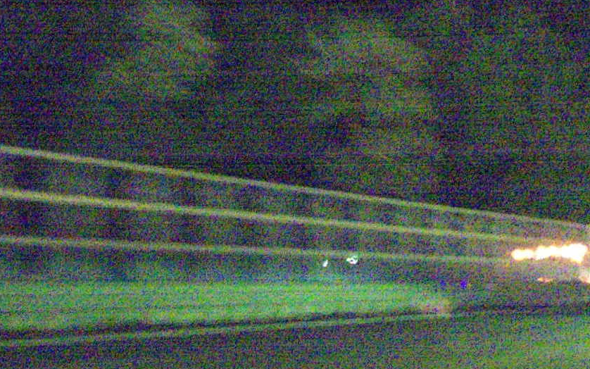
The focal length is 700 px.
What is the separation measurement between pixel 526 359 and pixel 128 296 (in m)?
8.28

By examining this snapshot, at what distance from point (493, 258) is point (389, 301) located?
968cm

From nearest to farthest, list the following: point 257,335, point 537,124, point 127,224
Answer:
point 257,335 < point 127,224 < point 537,124

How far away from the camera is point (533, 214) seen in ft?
140

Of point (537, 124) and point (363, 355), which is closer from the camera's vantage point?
point (363, 355)

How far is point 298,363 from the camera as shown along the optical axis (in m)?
11.4

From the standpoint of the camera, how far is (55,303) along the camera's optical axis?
46.5 feet

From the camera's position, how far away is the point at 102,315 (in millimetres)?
16100

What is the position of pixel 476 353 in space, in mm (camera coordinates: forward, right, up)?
(13706, 3297, -3044)

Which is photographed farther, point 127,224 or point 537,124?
point 537,124

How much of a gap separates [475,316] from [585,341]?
347 inches

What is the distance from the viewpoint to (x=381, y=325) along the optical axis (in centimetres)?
2020

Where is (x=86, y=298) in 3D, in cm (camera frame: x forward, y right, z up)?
(1483, -457, -241)

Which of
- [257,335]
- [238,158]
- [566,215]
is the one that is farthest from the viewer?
[566,215]

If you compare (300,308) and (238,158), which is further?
(238,158)

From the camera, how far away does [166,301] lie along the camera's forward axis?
16.7 meters

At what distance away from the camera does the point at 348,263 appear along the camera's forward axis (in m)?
32.2

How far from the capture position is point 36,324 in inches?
578

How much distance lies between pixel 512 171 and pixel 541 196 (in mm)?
4363

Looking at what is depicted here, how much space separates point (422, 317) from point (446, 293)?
335cm

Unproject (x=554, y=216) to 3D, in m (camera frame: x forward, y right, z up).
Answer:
(44.36, 14.53, -1.96)

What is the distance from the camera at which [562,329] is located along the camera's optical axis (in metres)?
20.1

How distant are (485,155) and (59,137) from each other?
33616mm
